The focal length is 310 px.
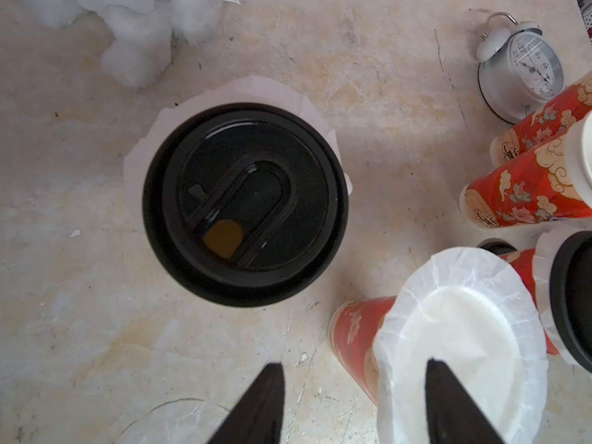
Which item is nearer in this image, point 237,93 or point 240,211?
point 240,211

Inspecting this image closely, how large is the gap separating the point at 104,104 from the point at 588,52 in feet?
2.47

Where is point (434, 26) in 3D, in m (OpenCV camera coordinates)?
(0.203, -0.270, 0.408)

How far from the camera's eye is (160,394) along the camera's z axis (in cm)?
28.9

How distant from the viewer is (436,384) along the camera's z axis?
8.1 centimetres

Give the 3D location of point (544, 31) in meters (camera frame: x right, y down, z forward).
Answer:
(0.434, -0.314, 0.451)

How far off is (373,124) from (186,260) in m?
0.30

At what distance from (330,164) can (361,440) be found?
27.7 centimetres

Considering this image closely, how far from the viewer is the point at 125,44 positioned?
0.29m

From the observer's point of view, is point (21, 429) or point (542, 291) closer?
point (542, 291)

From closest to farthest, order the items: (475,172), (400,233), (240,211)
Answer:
(240,211), (400,233), (475,172)

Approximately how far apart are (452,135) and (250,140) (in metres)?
0.34

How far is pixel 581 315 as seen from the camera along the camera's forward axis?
163 millimetres

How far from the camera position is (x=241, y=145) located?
5.37 inches

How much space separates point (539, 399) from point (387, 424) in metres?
0.10

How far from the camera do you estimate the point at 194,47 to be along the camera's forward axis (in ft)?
1.13

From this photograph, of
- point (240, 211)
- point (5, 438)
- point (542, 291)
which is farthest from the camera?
point (5, 438)

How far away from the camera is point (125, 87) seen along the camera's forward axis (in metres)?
0.33

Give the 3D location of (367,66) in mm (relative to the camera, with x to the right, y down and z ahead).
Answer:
(94, -189, 377)

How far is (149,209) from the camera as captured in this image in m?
0.14

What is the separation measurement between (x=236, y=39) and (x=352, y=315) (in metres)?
0.30

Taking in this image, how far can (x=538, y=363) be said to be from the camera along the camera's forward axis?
6.26 inches

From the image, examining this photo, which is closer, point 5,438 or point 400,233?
point 5,438
